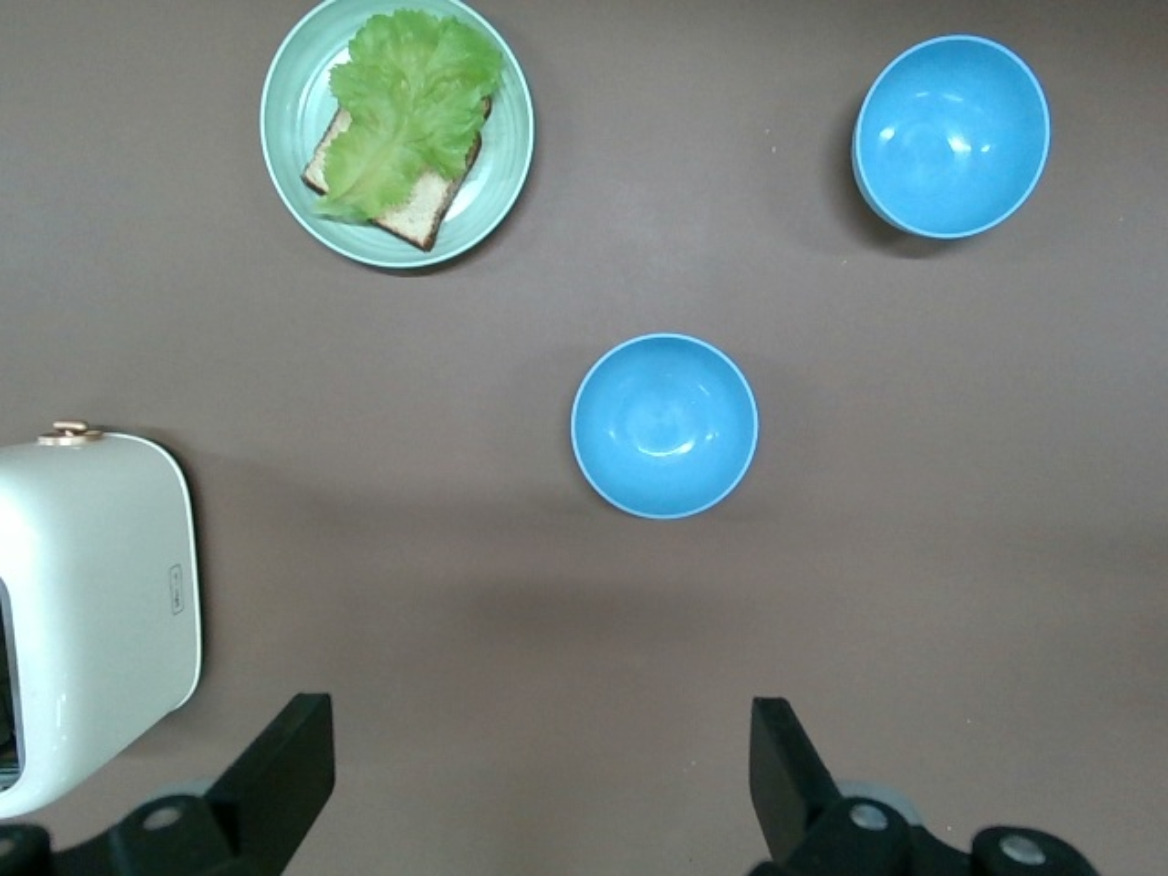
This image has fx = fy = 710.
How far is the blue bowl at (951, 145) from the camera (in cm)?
48.1
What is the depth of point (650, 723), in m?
0.59
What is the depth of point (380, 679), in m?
0.58
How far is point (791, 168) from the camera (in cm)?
53.1
